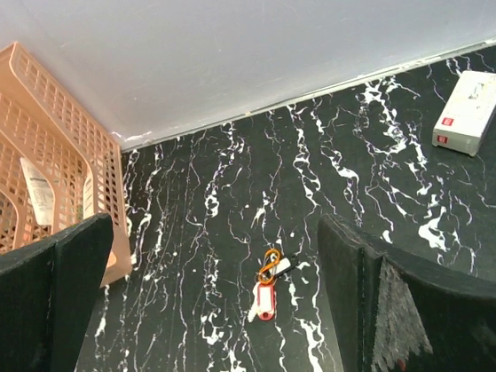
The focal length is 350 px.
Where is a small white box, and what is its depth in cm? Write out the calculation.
Location: (466, 117)
Endpoints: (448, 100), (491, 119)
Span in the image = √((491 - 448)² + (119 - 100)²) = 47 px
Physical span ≈ 5.7 cm
Depth = focal length × physical span / span in the image = 350 × 5.7 / 47 = 42.4 cm
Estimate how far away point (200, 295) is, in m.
0.494
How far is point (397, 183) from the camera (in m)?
0.471
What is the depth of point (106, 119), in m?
0.714
